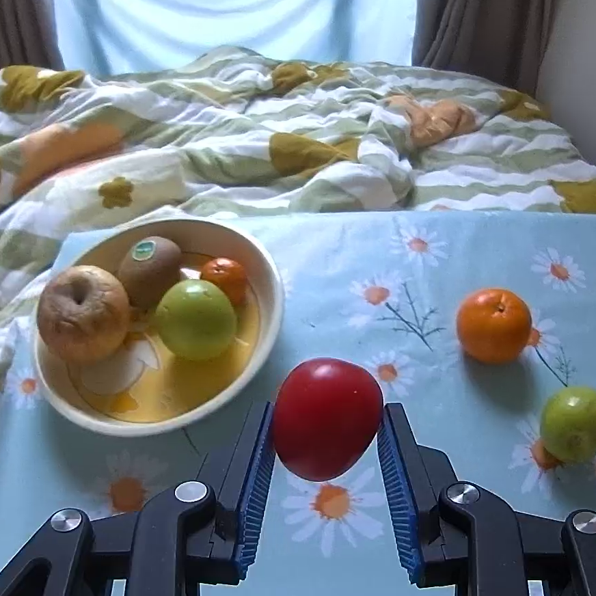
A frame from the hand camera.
Question: If crop_x is updated from the green apple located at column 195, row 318's center x to the red tomato located at column 329, row 407's center x, does the crop move toward the right or left?
Answer: Right

Question: Split the photo with one vertical cut so the red tomato located at column 329, row 407 and the green apple land in different parts: is the red tomato located at column 329, row 407 in the left or right part?
Answer: Right

Question: Assuming they are the same real size, which would fill less of this camera's frame, the green apple or the red tomato located at column 329, row 407?
Answer: The green apple

